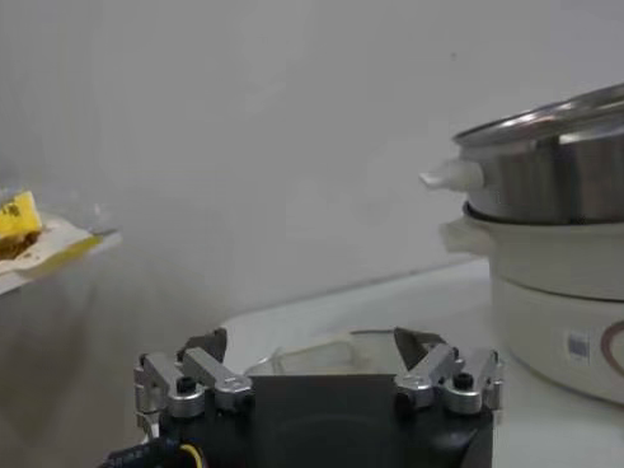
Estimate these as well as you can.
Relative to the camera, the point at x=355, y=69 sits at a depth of 26.0 in.
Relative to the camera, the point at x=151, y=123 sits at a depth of 27.9 in.
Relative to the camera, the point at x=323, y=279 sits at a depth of 29.2 in.
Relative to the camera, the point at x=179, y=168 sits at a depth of 28.5 in.
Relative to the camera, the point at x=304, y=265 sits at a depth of 29.1 in.
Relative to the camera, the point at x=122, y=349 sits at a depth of 32.0 in.
